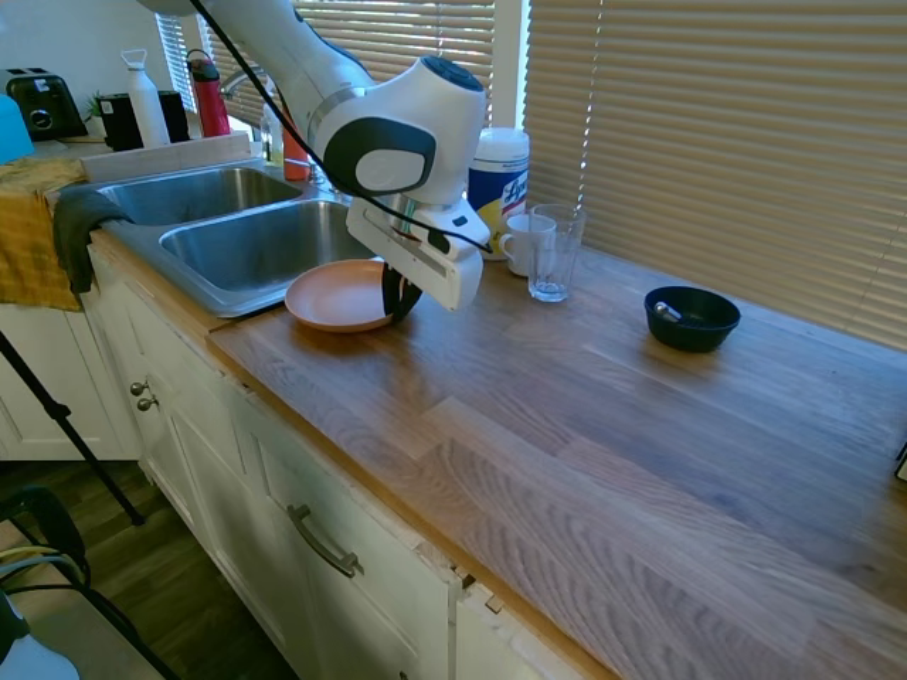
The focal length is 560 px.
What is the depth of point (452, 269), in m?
0.625
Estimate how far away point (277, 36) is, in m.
0.514
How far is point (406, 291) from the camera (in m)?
0.717
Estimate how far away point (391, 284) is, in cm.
72.9
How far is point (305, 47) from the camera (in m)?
0.538
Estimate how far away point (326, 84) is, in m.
0.532
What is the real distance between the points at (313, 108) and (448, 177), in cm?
14.7
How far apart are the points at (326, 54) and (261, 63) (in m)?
0.064
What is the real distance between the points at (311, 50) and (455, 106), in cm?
15.4
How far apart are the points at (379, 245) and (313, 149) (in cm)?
18.7
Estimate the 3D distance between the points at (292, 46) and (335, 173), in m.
0.132
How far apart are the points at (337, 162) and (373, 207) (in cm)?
16.9
